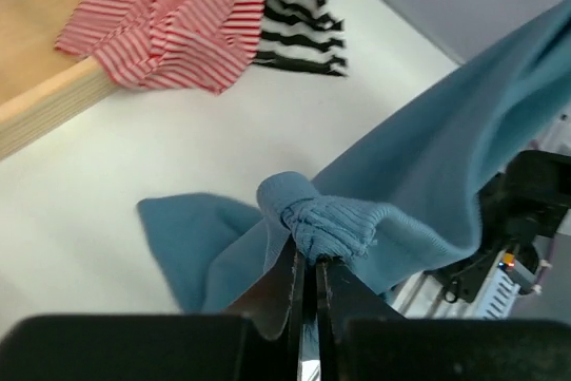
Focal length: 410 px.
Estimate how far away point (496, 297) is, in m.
0.517
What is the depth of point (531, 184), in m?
0.414
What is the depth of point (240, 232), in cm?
44.0
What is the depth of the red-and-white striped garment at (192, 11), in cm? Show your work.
Physical size ≈ 21.3 cm
Opposite edges: (78, 6), (261, 15)
Size in the image = √((261 - 78)² + (15 - 6)²) = 183 px
Distance from the camera = focal length · physical size / size in the image = 410 · 21.3 / 183 = 47.7 cm
